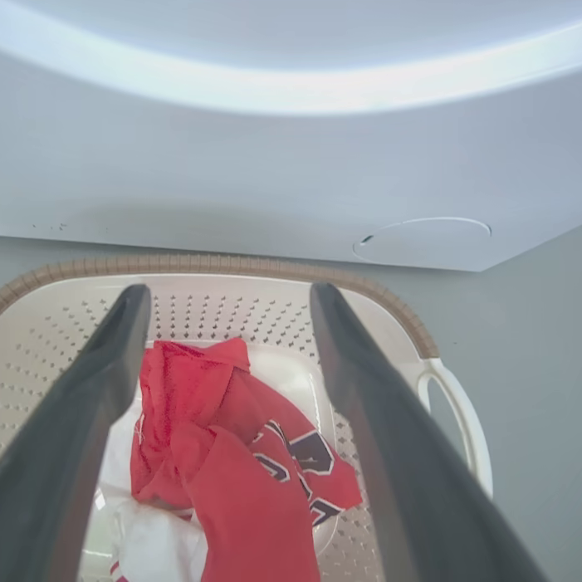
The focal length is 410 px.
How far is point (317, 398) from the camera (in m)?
0.393
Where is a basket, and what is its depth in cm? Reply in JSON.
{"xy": [224, 296], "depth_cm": 31.1}
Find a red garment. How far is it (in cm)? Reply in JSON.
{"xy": [224, 433], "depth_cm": 29.7}
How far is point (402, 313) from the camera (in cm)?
27.6
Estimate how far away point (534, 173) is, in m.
0.260
